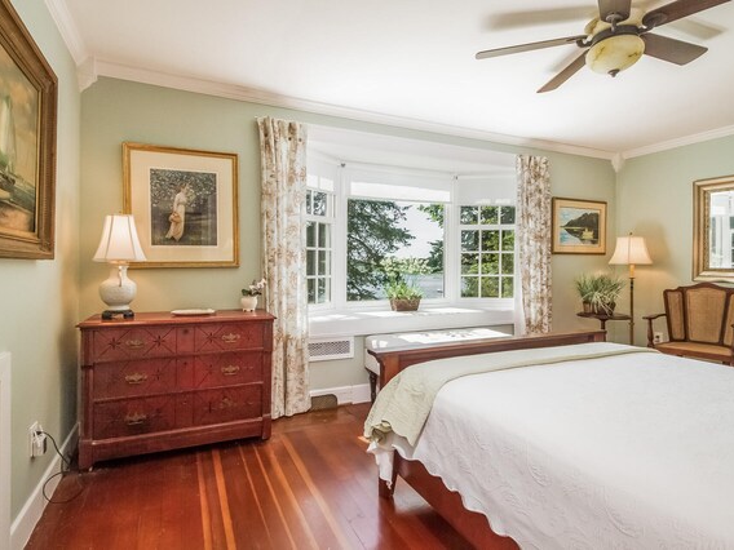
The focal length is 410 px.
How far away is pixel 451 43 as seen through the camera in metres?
2.41

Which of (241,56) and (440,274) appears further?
(440,274)

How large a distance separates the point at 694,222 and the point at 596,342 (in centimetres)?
258

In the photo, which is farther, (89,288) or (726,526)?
(89,288)

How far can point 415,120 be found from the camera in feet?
12.1

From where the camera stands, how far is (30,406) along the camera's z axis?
1855 mm

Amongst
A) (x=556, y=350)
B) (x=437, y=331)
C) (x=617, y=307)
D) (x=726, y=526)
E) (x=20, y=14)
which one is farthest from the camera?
(x=617, y=307)

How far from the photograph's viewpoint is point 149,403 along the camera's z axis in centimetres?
244

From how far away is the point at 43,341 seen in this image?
204cm

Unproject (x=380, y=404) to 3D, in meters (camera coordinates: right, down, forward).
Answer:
(0.06, 0.60, 1.92)

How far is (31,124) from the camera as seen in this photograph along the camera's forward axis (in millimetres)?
1728

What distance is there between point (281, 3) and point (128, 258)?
163 centimetres

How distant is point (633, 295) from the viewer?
4.67m

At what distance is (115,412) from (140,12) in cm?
219

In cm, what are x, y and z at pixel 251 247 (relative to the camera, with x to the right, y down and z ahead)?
(-87, -21, 313)

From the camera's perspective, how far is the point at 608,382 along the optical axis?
68.5 inches

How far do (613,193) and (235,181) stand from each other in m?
4.20

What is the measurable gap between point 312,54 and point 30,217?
1754mm

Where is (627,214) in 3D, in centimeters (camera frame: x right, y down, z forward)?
(296, -68, 470)

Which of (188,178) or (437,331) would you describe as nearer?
(188,178)

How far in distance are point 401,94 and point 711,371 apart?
8.46 feet

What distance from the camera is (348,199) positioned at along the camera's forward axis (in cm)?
411

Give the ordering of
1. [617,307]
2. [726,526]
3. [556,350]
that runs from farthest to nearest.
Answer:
1. [617,307]
2. [556,350]
3. [726,526]
